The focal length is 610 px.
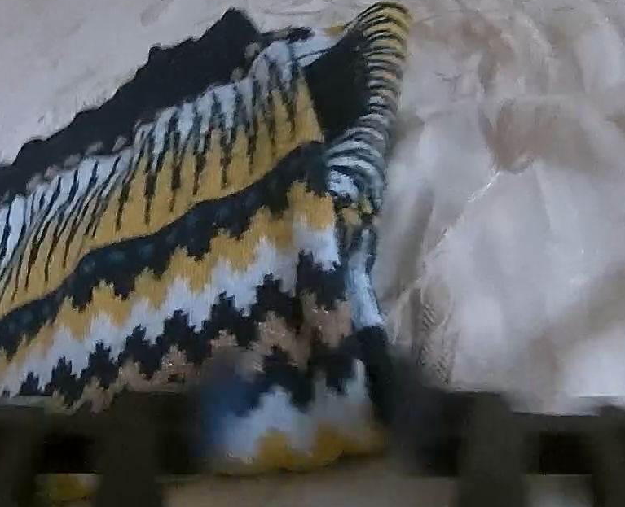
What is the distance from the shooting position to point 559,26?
0.204 metres

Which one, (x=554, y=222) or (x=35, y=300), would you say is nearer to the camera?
(x=554, y=222)

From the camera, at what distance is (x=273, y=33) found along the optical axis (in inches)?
11.90

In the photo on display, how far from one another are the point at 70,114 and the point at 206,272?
25.3 centimetres

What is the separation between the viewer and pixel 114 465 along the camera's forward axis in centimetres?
7.1

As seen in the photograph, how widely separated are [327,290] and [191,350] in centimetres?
4.7

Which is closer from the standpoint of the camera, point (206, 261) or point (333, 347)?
point (333, 347)

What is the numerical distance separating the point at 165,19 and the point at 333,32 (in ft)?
0.617

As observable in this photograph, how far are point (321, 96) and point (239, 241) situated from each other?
72 mm

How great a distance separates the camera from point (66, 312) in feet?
0.714

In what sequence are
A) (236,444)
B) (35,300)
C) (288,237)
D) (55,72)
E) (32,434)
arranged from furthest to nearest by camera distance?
1. (55,72)
2. (35,300)
3. (288,237)
4. (236,444)
5. (32,434)

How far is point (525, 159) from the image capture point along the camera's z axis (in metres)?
0.176

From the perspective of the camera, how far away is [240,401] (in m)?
0.154

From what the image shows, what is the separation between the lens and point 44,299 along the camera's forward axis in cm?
23.2

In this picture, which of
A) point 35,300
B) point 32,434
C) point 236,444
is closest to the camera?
point 32,434

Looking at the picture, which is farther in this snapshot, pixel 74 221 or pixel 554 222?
pixel 74 221

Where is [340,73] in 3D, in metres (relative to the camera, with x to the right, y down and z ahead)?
(0.011, -0.070, 0.231)

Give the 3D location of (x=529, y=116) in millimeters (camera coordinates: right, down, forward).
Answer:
(70, -44, 185)

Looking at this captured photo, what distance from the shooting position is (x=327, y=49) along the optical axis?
0.866 ft

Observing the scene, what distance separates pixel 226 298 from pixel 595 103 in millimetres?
128

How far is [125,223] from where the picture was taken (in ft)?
0.751

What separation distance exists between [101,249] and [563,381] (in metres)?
0.171

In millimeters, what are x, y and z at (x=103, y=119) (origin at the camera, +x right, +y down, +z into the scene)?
(-120, -76, 328)
